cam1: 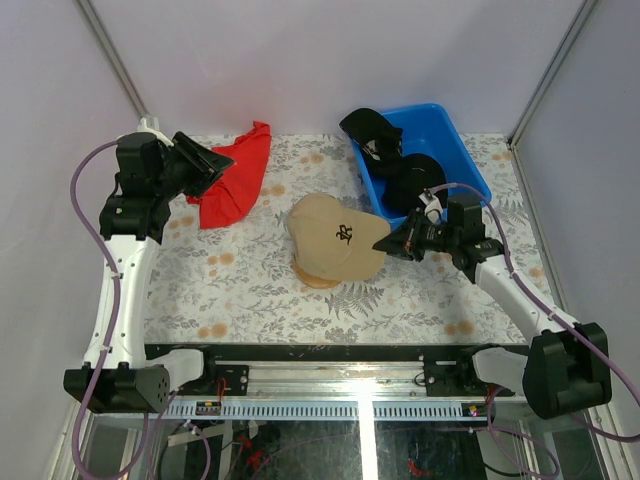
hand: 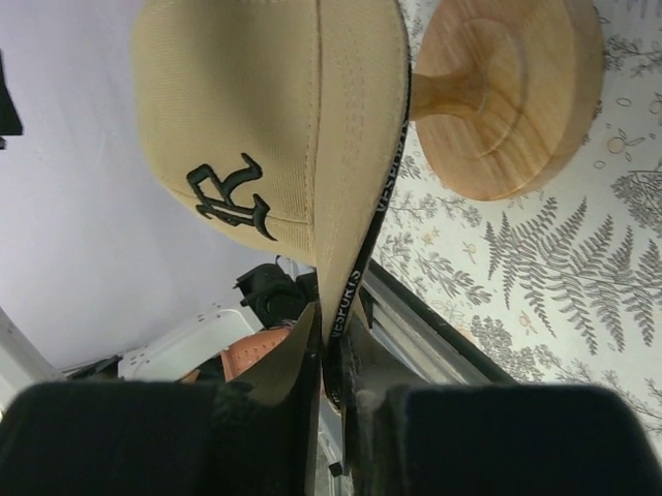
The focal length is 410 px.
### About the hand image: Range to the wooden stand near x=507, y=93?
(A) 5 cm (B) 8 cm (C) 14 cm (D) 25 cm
(D)

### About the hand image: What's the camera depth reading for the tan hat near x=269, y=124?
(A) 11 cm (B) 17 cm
(B)

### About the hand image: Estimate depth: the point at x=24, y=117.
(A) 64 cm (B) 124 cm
(A)

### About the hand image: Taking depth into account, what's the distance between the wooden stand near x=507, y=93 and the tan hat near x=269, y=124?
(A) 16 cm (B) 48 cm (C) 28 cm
(A)

